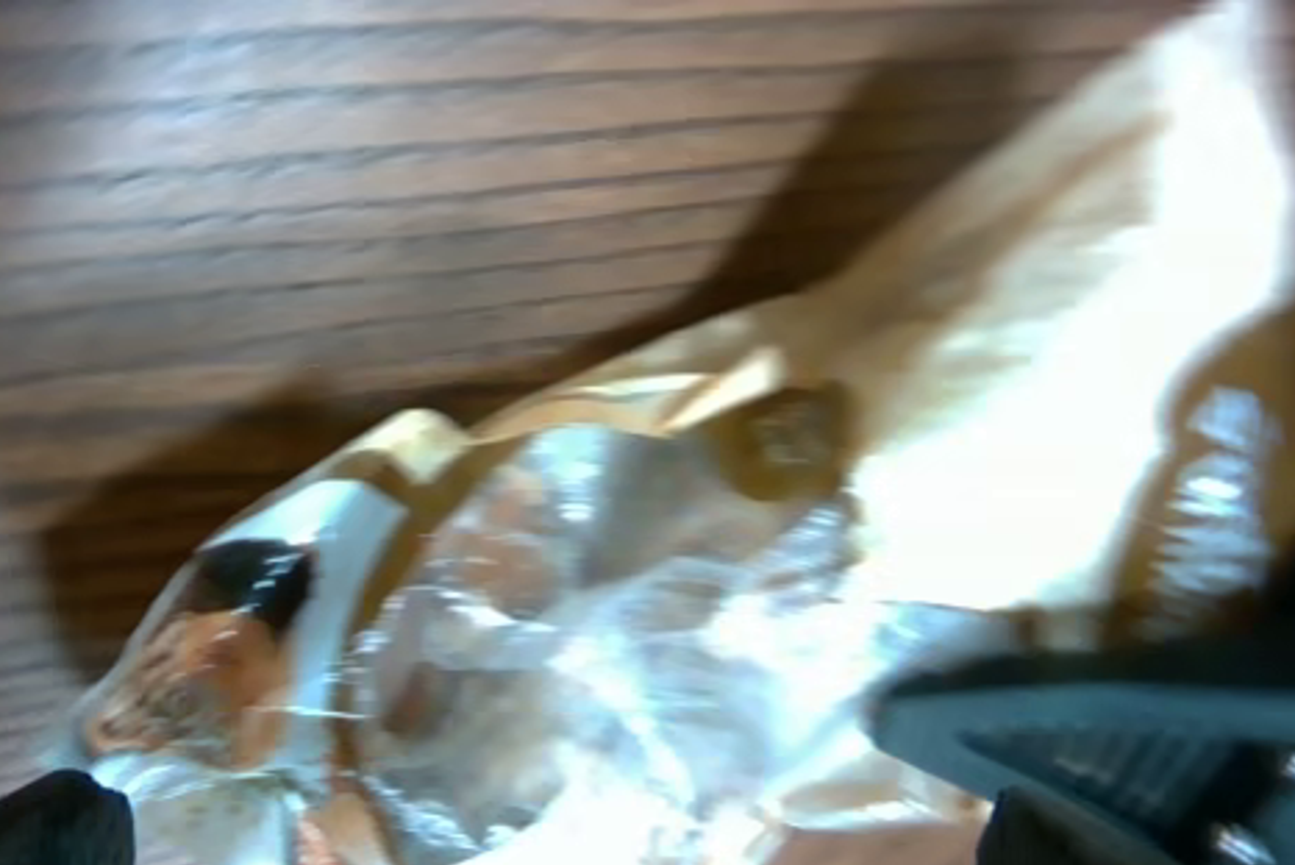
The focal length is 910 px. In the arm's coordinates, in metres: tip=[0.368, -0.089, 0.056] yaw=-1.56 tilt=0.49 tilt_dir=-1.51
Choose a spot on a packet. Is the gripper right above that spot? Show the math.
Packet: at (476, 707)
Going straight down, the gripper lands at: (414, 644)
Error right in the image ~ 0.008 m
Error up in the image ~ -0.011 m
Image right, in the arm's axes = (cos(yaw), sin(yaw)) = (cos(-1.56), sin(-1.56)) = (0.011, -1.000)
Image up, in the arm's axes = (-sin(yaw), cos(yaw)) = (1.000, 0.011)
Move = error right * image right + error up * image up = 0.008 * (0.011, -1.000) + (-0.011) * (1.000, 0.011) = (-0.011, -0.008) m
Target = tip + move = (0.368, -0.089) + (-0.011, -0.008) = (0.357, -0.097) m
Distance to move = sqrt((-0.011)**2 + (-0.008)**2) = 0.014 m
Lined up (within 0.02 m)? 0.014 < 0.02, so yes
